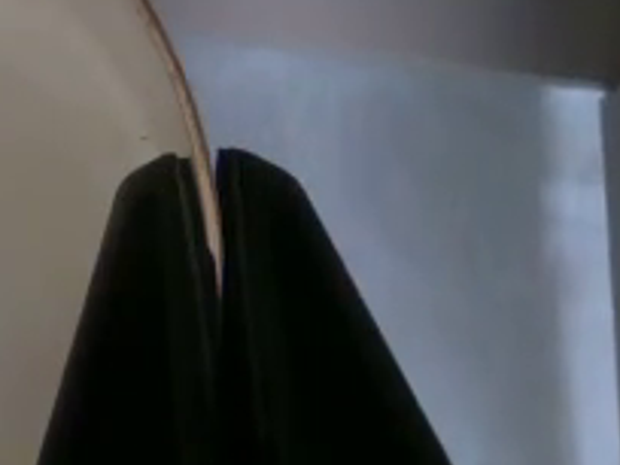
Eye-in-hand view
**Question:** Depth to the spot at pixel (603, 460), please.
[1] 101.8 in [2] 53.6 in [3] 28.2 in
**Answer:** [3]

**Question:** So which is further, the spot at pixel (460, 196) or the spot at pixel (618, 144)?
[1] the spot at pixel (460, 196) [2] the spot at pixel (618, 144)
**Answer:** [1]

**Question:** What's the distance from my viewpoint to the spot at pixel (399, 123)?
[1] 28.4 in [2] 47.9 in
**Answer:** [1]

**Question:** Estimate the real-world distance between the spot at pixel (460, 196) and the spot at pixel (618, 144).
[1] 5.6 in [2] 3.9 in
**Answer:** [1]

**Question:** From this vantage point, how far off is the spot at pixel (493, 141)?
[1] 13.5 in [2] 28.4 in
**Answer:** [2]

